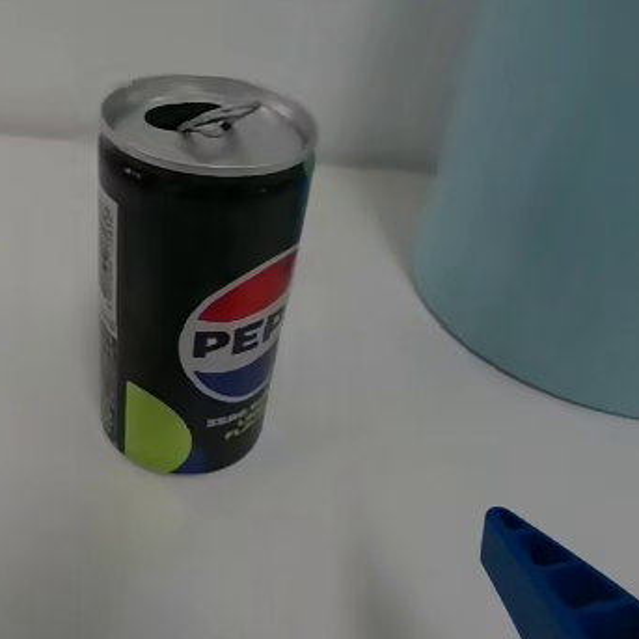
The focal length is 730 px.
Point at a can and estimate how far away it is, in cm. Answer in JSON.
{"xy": [200, 211], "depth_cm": 15.9}
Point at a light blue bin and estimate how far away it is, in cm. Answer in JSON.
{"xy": [544, 224], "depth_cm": 23.7}
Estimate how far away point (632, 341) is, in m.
0.239
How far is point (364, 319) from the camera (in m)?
0.289
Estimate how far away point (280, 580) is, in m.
0.194
